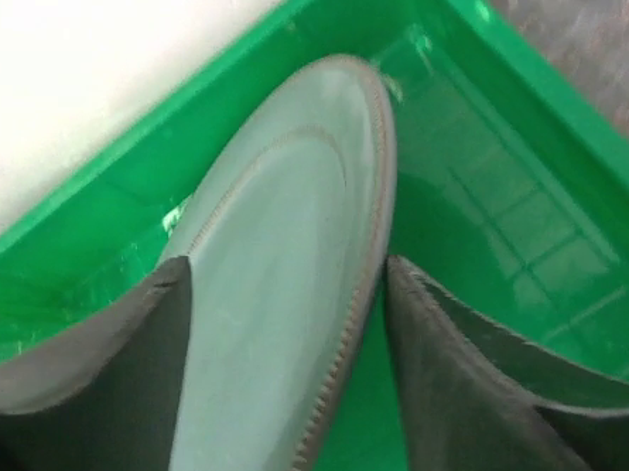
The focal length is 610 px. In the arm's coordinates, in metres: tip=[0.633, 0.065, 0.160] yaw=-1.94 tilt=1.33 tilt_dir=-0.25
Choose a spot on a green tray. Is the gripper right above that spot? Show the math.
Green tray: at (543, 219)
Spot straight below the gripper: (428, 355)
Error right in the image ≈ 0.055 m
Error up in the image ≈ 0.052 m
Image right, in the arm's axes = (cos(yaw), sin(yaw)) = (cos(-1.94), sin(-1.94)) = (-0.361, -0.933)
Image up, in the arm's axes = (-sin(yaw), cos(yaw)) = (0.933, -0.361)
Move = error right · image right + error up · image up = 0.055 · (-0.361, -0.933) + 0.052 · (0.933, -0.361) = (0.029, -0.070) m
Goal = tip + move = (0.633, 0.065) + (0.029, -0.070) = (0.662, -0.005) m
Distance to move = √(0.029² + (-0.070)²) = 0.076 m
Lined up (within 0.02 m)? 0.076 ≥ 0.02, so no
